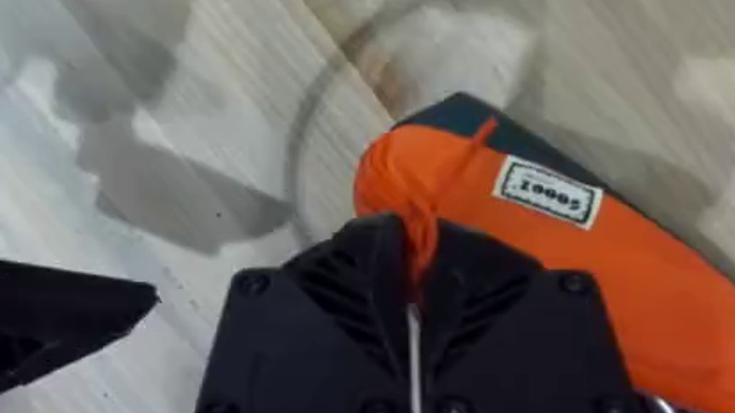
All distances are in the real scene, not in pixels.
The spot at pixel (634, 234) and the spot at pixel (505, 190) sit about 5 cm from each other.
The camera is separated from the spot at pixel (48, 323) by 19 cm.
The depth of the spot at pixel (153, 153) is 31 cm.
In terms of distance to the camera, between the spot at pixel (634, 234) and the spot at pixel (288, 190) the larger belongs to the spot at pixel (288, 190).
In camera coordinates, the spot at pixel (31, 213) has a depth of 34 cm.
